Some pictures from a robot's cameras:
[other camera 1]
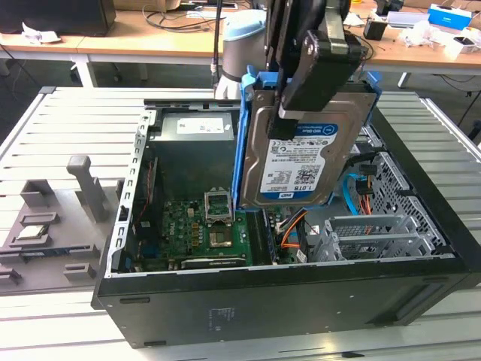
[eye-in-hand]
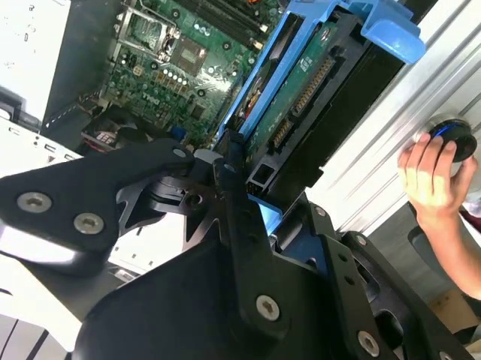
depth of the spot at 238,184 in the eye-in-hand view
4.1 in, roughly.

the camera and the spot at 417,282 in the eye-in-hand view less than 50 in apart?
No

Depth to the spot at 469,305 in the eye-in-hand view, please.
70.7 in from the camera.

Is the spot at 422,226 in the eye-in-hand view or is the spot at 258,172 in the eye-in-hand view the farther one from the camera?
It would be the spot at 422,226 in the eye-in-hand view.

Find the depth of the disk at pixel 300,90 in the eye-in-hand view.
About 4.4 in.

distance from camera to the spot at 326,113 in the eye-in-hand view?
It's about 4.4 in away.

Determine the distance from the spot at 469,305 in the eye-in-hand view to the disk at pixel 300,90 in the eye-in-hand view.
My estimate is 91.4 in.

